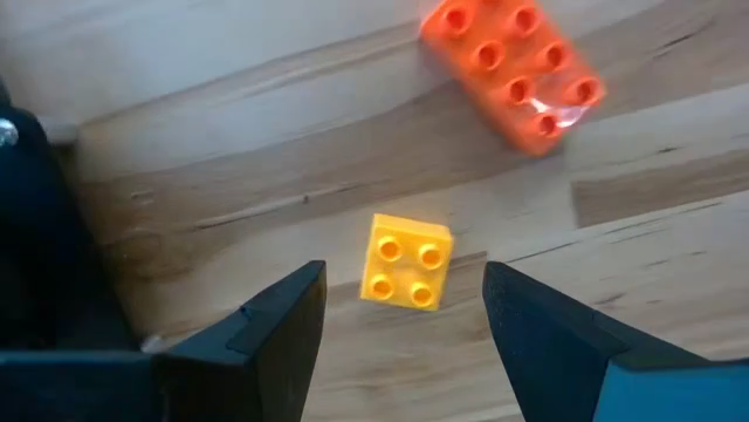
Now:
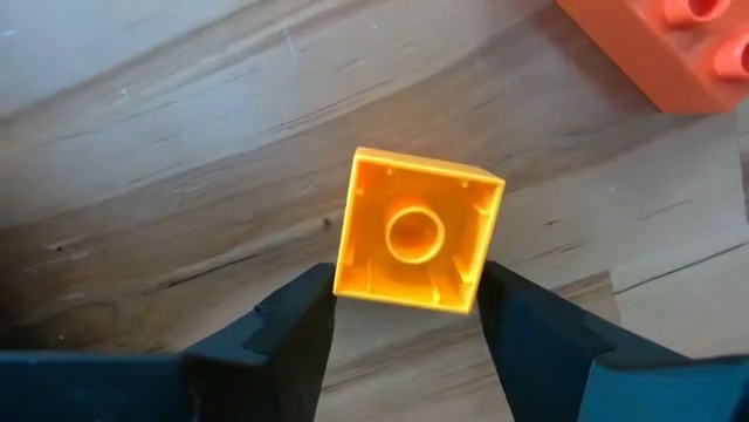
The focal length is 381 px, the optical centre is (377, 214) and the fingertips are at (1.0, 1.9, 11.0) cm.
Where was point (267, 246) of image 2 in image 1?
[266, 209]
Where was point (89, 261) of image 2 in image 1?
[152, 207]
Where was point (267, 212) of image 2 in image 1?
[269, 188]
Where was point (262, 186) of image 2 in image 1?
[268, 171]
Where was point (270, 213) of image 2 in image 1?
[271, 189]
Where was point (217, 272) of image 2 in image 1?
[233, 223]
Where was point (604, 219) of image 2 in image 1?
[485, 216]
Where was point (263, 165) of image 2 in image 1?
[270, 158]
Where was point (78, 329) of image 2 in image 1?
[137, 251]
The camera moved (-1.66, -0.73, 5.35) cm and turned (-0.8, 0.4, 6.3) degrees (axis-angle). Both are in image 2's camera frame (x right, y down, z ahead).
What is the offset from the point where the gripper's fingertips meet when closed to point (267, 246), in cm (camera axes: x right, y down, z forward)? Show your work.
Same point in image 1: (266, 209)
Lens distortion: small
Without the rotation = (266, 209) rotated by (0.8, -0.4, -6.3) degrees = (263, 216)
Parallax in y = 216 - 246 = -30 px
Pixels from centre = 216 - 214 = 2 px
Depth = (focal length * move down - pixels from centre * move ahead) / parallax = (381 * (-0.73) - 2 * 5.35) / (-30) = (-278.13 - 10.7) / (-30) = -288.83 / (-30) = 9.6 cm
Right of the camera = (x - centre x) * depth / focal length = (267 - 377) * 9.6 / 381 = -2.8 cm
Down from the camera = (y - centre y) * depth / focal length = (246 - 214) * 9.6 / 381 = 0.8 cm
From the fingertips = (right, down, depth) - fingertips = (-2.8, 0.8, 9.6) - (1.0, 1.9, 11.0) = (-3.8, -1.1, -1.4) cm
Between the fingers? maybe
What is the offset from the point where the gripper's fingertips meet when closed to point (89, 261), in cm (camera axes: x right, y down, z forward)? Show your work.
Same point in image 1: (152, 207)
Lens distortion: small
Without the rotation = (152, 207) rotated by (0.8, -0.4, -6.3) degrees = (149, 227)
Parallax in x = 149 - 89 = 60 px
Pixels from centre = 149 - 377 = -228 px
Depth = (focal length * move right - pixels from centre * move ahead) / parallax = (381 * (-1.66) - (-228) * 5.35) / 60 = (-632.46 - (-1219.8)) / 60 = 587.34 / 60 = 9.8 cm
Right of the camera = (x - centre x) * depth / focal length = (89 - 377) * 9.8 / 381 = -7.4 cm
Down from the camera = (y - centre y) * depth / focal length = (261 - 214) * 9.8 / 381 = 1.2 cm
From the fingertips = (right, down, depth) - fingertips = (-7.4, 1.2, 9.8) - (1.0, 1.9, 11.0) = (-8.4, -0.7, -1.2) cm
Between the fingers? no
